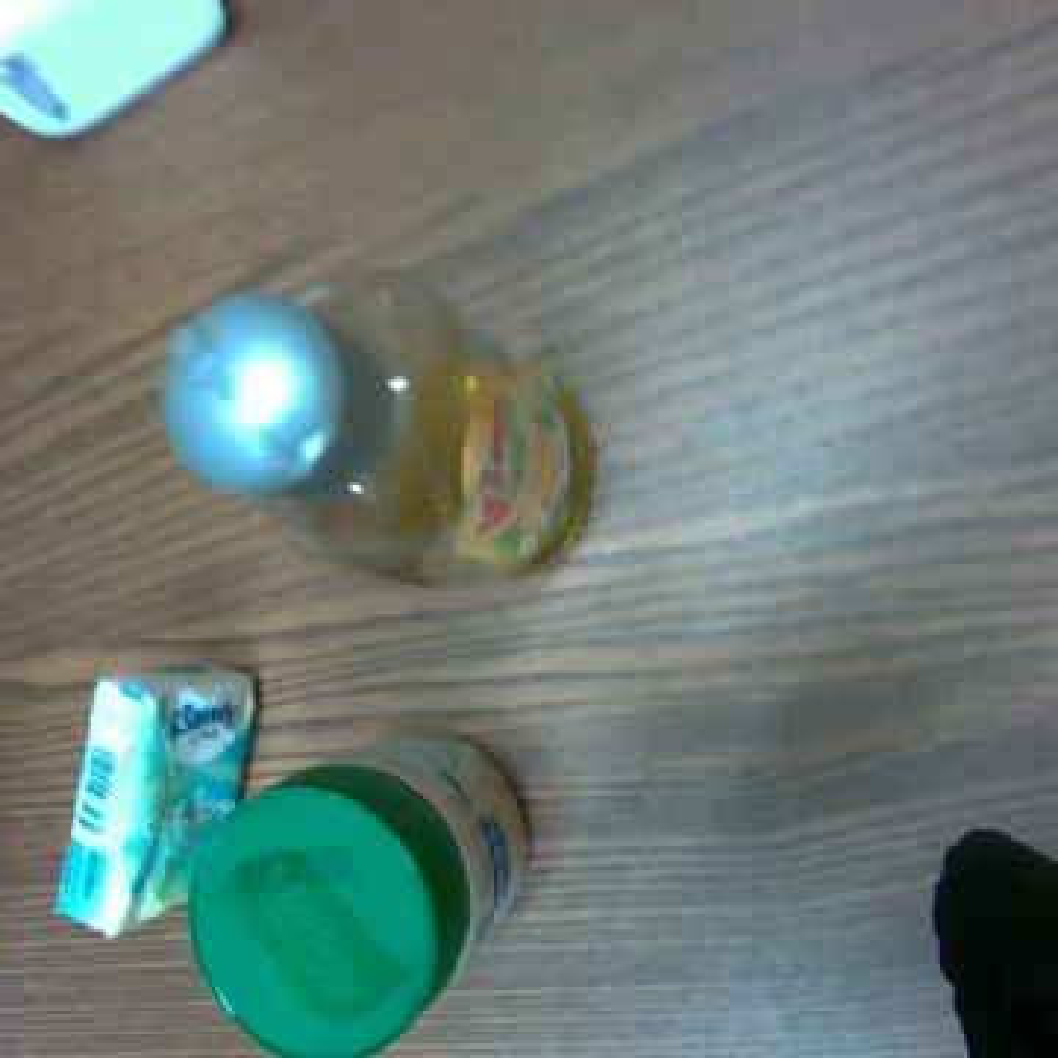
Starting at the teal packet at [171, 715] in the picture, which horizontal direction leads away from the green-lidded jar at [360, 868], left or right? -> Left
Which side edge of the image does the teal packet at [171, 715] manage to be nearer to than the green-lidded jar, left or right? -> Left
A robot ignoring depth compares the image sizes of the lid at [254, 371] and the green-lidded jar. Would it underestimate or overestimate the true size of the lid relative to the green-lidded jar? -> Overestimate
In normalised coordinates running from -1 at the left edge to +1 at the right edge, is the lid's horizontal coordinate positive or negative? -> Negative
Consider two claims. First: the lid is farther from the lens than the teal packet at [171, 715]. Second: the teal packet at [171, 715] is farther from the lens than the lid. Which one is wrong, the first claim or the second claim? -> The first claim
